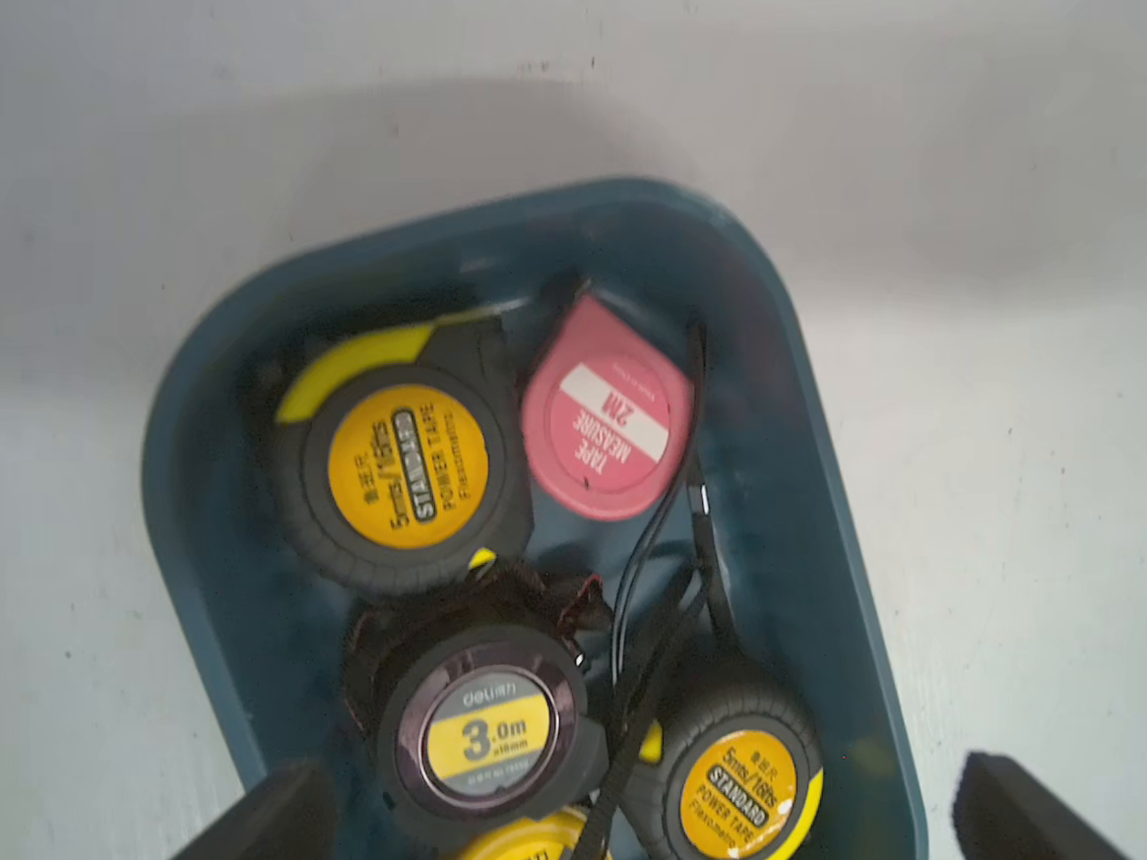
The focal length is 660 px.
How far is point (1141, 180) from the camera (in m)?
0.344
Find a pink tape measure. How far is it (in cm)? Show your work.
Position in the image: (605, 424)
Opposite edges: (559, 501), (651, 345)
Apparent size = sqrt((651 - 559)^2 + (501 - 345)^2) = 181 px
True size: about 5.7 cm
Distance from the camera = focal length * true size / apparent size = 660 * 5.7 / 181 = 20.8 cm
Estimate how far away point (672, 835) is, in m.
0.215
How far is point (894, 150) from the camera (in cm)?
29.3
